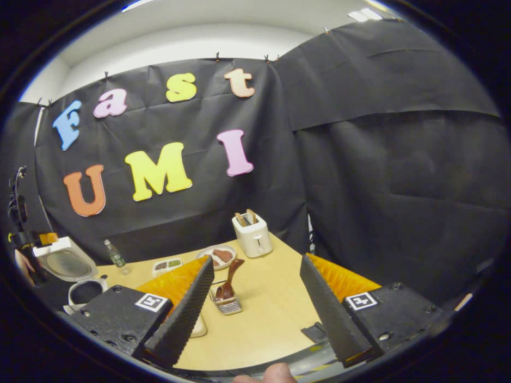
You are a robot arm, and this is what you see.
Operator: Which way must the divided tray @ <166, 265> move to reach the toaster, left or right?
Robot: right
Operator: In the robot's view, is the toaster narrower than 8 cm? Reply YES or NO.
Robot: NO
